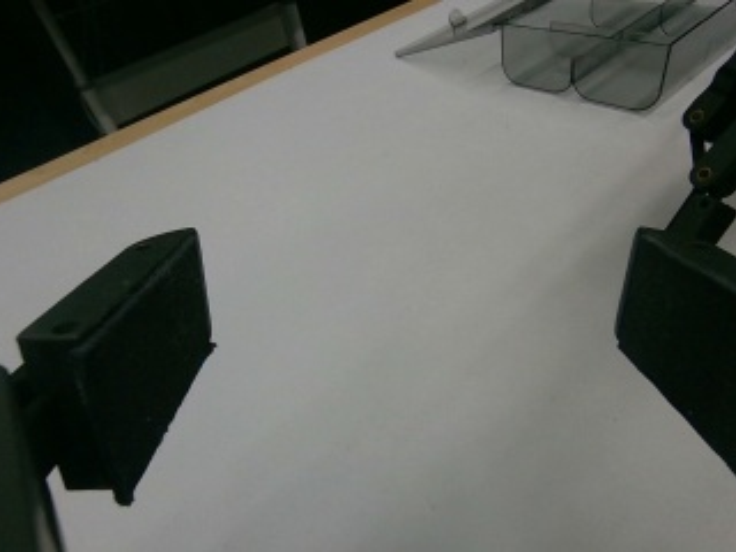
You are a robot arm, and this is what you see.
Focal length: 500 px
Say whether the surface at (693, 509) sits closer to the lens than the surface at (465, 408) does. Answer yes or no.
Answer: Yes
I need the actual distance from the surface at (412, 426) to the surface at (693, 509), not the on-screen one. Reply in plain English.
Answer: 93 mm or so.
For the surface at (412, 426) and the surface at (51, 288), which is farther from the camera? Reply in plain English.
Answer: The surface at (51, 288) is further.
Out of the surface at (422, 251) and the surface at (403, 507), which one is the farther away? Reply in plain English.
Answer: The more distant is the surface at (422, 251).
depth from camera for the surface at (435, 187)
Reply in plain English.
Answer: It's roughly 305 mm from the lens.
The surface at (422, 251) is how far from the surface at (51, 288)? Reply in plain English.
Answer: Looks like 225 mm.
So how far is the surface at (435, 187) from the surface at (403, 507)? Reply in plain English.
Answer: 192 mm
